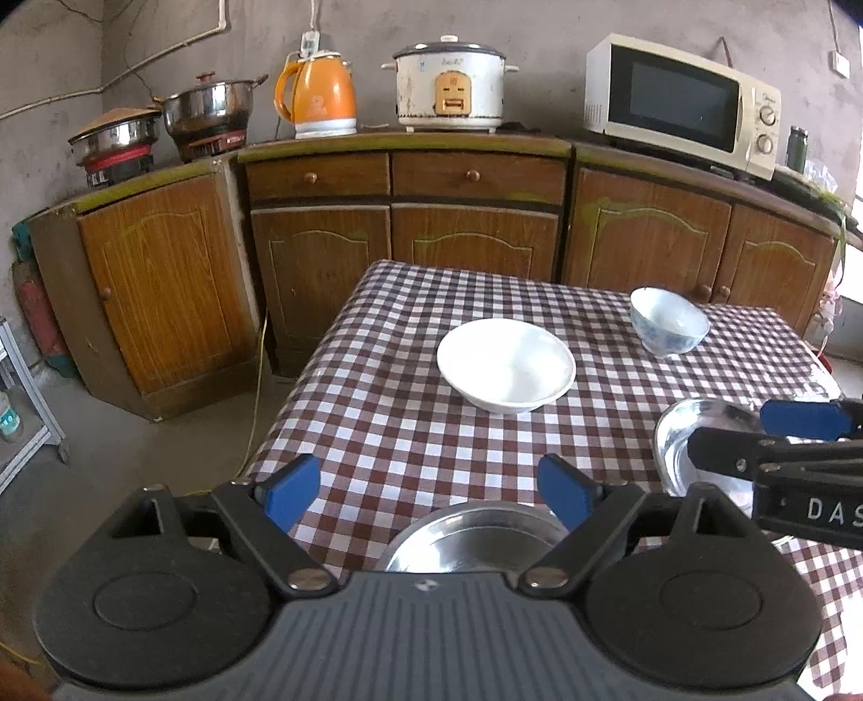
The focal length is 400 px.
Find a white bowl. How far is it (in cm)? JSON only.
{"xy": [506, 364], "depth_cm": 47.9}
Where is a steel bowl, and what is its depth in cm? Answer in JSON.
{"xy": [475, 545], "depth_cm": 29.2}
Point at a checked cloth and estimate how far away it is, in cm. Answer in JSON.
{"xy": [378, 410], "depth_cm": 43.2}
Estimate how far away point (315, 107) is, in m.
0.799
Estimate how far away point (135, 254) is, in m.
0.746
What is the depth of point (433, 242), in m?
0.858
